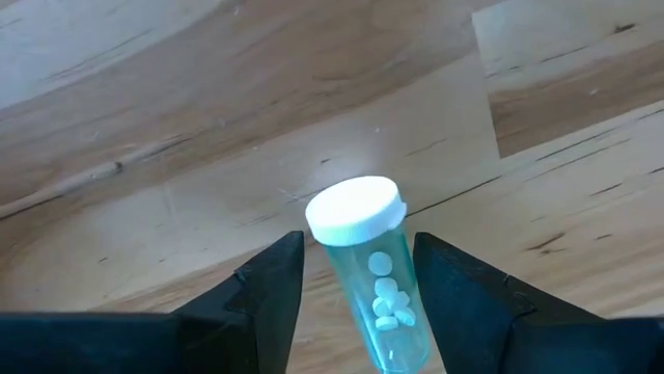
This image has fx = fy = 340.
**Question:** Report fingertip-to-pale green bottle at 369,271 range. Use m.
**Answer:** around 0.011 m

